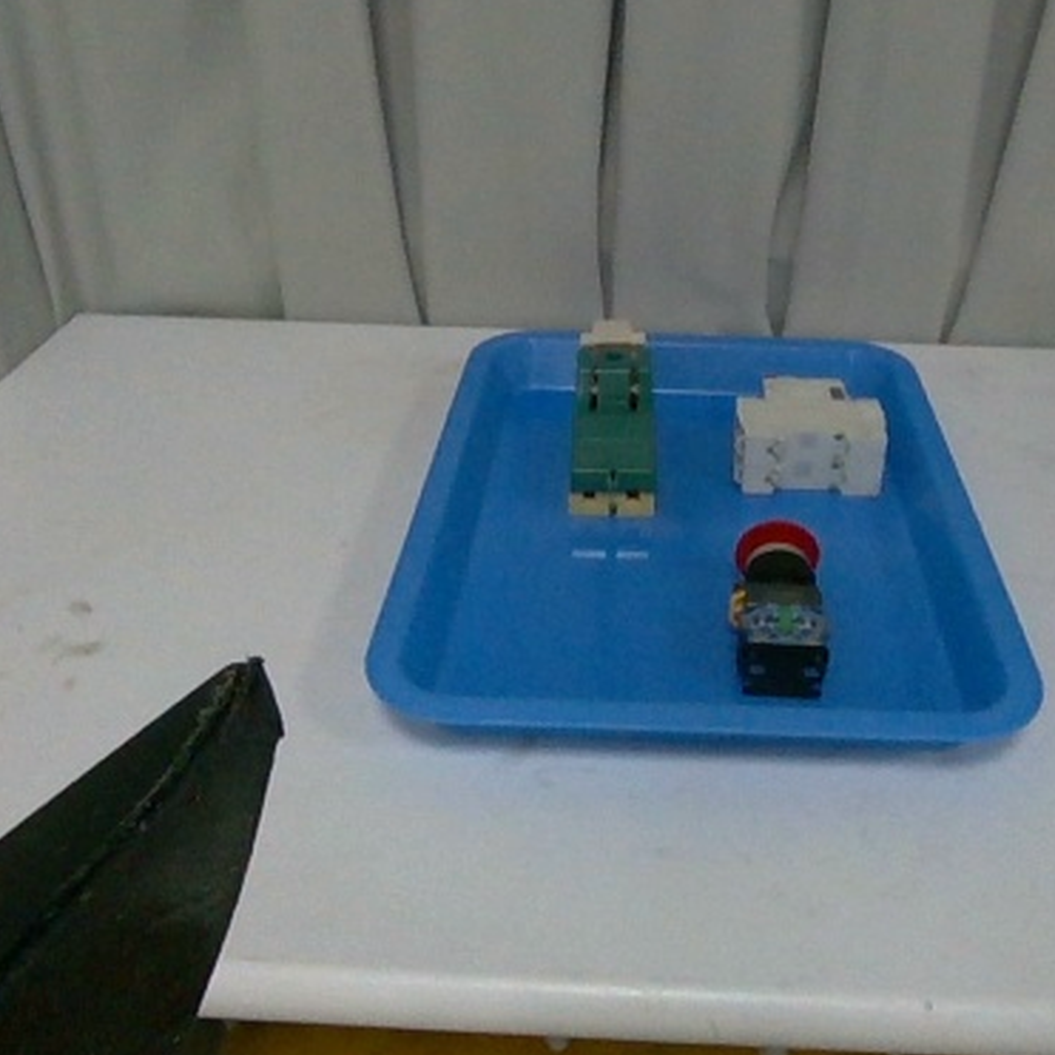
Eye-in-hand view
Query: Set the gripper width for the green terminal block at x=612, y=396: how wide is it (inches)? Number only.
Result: 1.6
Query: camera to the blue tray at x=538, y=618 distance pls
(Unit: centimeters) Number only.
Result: 50.5
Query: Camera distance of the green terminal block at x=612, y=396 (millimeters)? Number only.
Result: 610
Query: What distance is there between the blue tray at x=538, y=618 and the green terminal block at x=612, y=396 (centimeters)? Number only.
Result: 15.0
